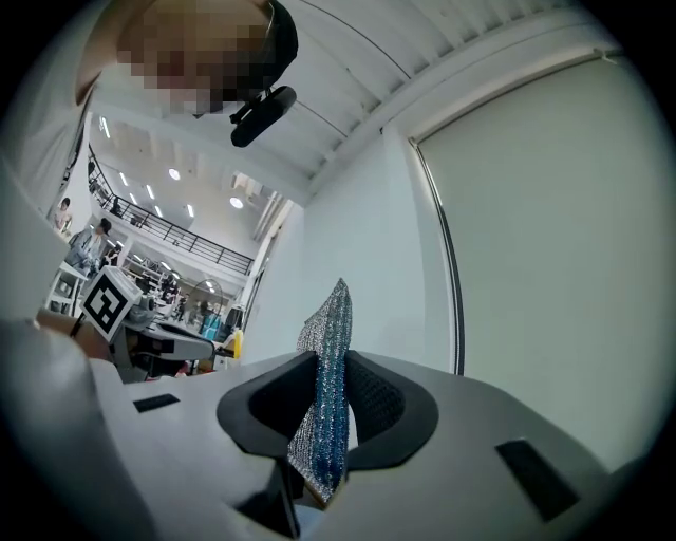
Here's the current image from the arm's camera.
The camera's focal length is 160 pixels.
The z-distance from the camera to the spot at pixel [329, 122] is 1.1 m.
The z-distance from the camera to the spot at pixel [350, 364] is 0.1 m.
Of the spot at pixel [237, 242] and the spot at pixel [271, 131], nearest the camera position is the spot at pixel [271, 131].
The nearer to the camera, of the spot at pixel [306, 244] and the spot at pixel [196, 254], is the spot at pixel [306, 244].
The Euclidean distance from the spot at pixel [271, 203] to the spot at pixel [237, 242] measures 2.0 m.
In this image, the depth of the spot at pixel [271, 203] is roughly 4.6 m.
The distance separating the spot at pixel [196, 254] and the spot at pixel [306, 244] is roughly 5.8 m.
